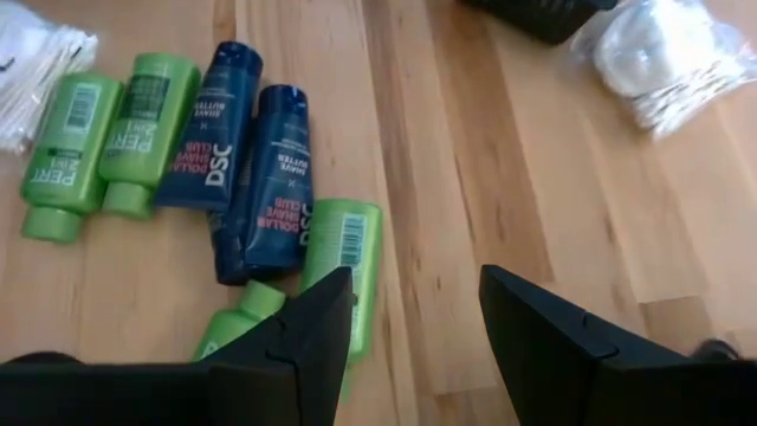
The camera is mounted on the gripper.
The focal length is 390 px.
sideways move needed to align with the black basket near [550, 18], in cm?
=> For the black basket near [550, 18]: 9.1 centimeters right.
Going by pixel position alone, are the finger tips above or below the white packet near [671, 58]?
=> The finger tips appear below the white packet near [671, 58] in the camera image.
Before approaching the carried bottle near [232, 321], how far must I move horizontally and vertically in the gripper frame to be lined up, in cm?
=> Move 8.5 centimeters left and 5.8 centimeters down.
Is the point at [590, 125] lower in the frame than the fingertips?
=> No.
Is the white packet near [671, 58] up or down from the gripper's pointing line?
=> Shift up.
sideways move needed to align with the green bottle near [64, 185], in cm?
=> For the green bottle near [64, 185]: 18.2 centimeters left.
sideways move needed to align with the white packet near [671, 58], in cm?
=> For the white packet near [671, 58]: 16.3 centimeters right.
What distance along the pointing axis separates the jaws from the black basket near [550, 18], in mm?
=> Close to 168 millimeters.
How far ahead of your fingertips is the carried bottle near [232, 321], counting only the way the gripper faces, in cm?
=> About 5.9 centimeters.
